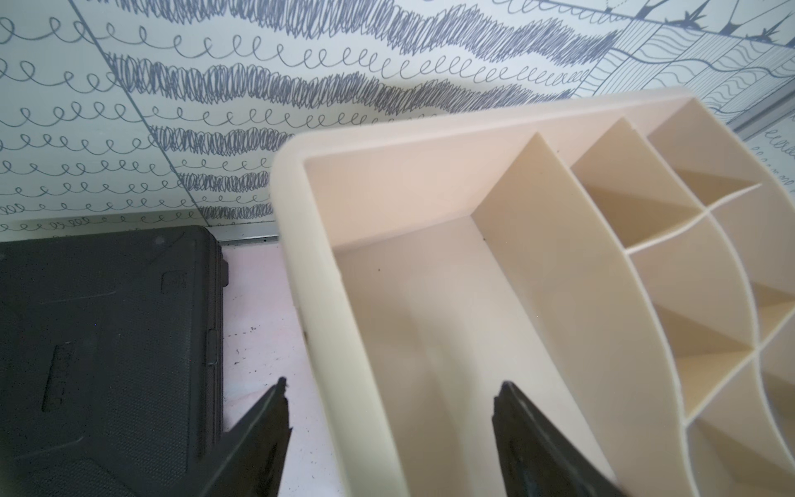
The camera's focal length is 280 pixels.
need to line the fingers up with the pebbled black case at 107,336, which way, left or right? left
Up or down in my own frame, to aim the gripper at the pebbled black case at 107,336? down
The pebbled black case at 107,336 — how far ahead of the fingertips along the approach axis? 10.4cm
